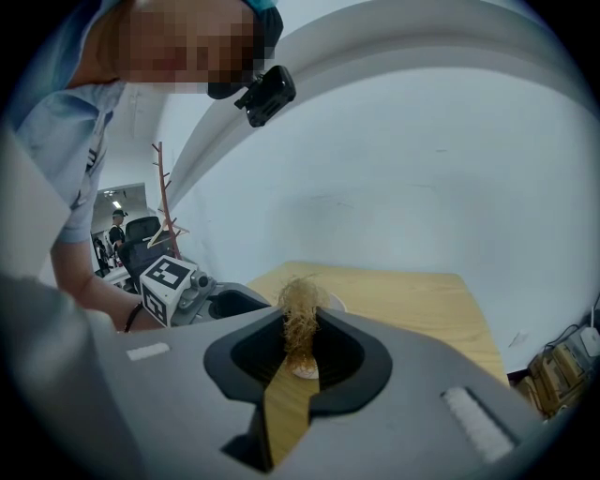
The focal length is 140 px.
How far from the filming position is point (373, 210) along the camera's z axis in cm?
37.3

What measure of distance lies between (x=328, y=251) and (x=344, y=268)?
0.080 meters

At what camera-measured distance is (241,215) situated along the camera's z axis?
0.696 m

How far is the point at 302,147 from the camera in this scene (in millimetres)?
430

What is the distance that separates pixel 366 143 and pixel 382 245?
29.2 cm

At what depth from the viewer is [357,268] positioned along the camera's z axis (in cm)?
43.7

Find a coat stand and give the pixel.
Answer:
(163, 192)

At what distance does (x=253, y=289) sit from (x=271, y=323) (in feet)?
1.188

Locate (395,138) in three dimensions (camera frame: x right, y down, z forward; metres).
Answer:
(0.244, -0.258, 0.284)

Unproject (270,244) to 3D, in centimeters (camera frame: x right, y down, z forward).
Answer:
(-14.1, 3.2, 63.3)

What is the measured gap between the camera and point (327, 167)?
408mm

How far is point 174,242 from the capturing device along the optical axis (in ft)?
2.750

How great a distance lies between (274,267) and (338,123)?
0.627 metres

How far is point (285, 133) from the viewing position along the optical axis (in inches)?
17.50

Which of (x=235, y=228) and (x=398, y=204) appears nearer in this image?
(x=398, y=204)

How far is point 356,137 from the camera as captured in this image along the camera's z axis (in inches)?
13.22

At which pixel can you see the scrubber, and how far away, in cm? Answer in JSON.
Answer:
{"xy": [300, 318], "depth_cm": 8.5}

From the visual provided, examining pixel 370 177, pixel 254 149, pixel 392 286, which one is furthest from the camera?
pixel 254 149

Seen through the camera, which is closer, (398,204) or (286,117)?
(398,204)
